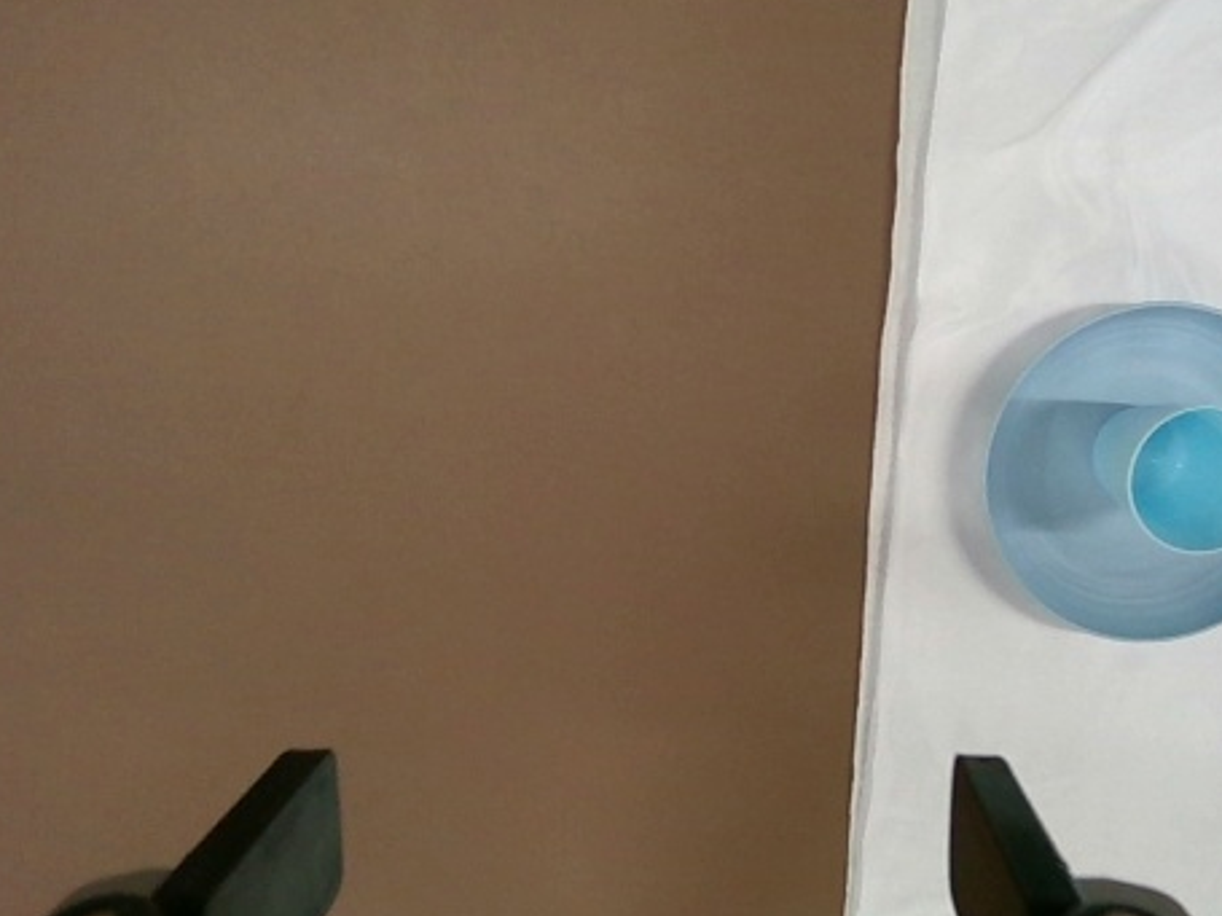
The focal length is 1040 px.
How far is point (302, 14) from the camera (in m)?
0.582
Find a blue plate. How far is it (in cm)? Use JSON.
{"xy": [1072, 546], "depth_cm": 61.4}
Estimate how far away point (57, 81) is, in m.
0.588
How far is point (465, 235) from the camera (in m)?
0.600
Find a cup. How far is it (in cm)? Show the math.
Position in the image: (1193, 471)
Edges: (1184, 406), (1184, 552)
Apparent size = 552 - 406 = 146 px
True size: about 7.9 cm
Depth = focal length * true size / apparent size = 1040 * 7.9 / 146 = 56.3 cm
